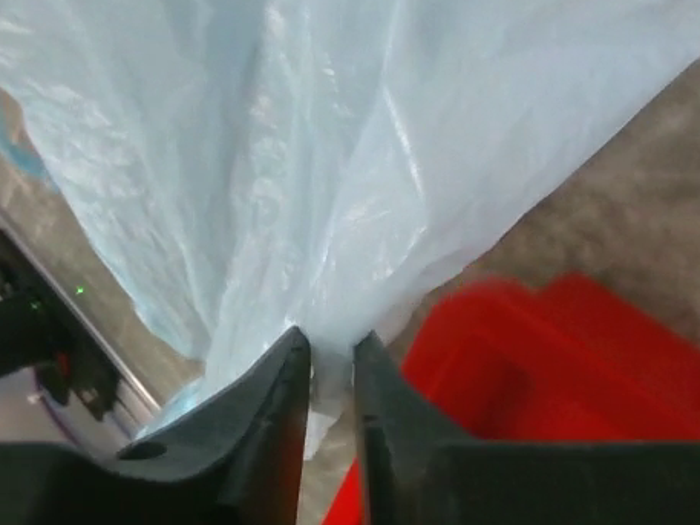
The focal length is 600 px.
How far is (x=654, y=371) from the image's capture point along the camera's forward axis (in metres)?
0.159

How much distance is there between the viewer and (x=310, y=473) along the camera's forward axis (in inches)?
14.34

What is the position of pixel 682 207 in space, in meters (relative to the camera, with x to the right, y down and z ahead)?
(0.109, -0.018, 0.196)

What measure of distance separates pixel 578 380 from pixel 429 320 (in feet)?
0.143

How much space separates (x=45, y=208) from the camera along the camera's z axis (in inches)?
19.27

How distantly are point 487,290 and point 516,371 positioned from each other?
0.094 m

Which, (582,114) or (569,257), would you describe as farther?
(569,257)

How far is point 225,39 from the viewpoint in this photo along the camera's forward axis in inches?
9.47

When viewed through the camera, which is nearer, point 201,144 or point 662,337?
point 662,337

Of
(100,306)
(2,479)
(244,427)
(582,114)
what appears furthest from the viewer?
(100,306)

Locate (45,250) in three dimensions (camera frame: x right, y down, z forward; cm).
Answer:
(-26.0, -1.0, 51.2)

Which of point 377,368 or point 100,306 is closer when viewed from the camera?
point 377,368

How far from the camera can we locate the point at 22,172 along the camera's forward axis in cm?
49.6

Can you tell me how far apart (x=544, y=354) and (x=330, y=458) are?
8.77 inches

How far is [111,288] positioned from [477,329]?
36.4 centimetres

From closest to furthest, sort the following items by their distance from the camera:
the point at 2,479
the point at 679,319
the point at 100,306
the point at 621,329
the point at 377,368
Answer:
1. the point at 2,479
2. the point at 377,368
3. the point at 621,329
4. the point at 679,319
5. the point at 100,306

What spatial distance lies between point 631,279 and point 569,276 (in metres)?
0.022

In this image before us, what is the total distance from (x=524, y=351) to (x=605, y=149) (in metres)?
0.090

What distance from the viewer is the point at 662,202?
0.654 feet

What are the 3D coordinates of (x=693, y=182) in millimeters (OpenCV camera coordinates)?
(111, -26, 192)

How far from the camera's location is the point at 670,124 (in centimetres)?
19.2

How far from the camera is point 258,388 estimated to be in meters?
0.103

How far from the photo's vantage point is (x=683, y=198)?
195mm
